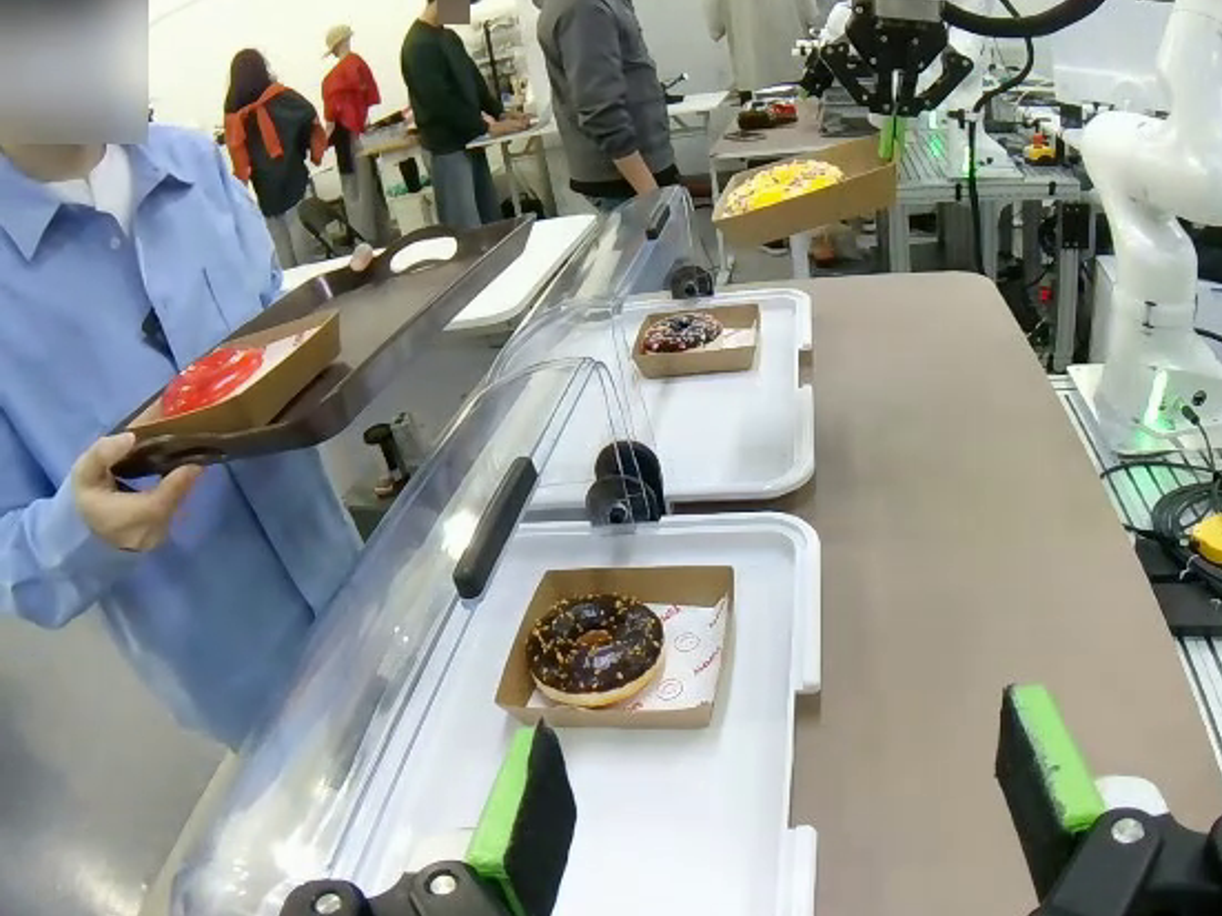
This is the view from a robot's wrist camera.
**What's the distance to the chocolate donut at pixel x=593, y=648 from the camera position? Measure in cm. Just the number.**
51.9

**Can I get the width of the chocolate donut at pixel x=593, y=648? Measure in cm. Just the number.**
9.0

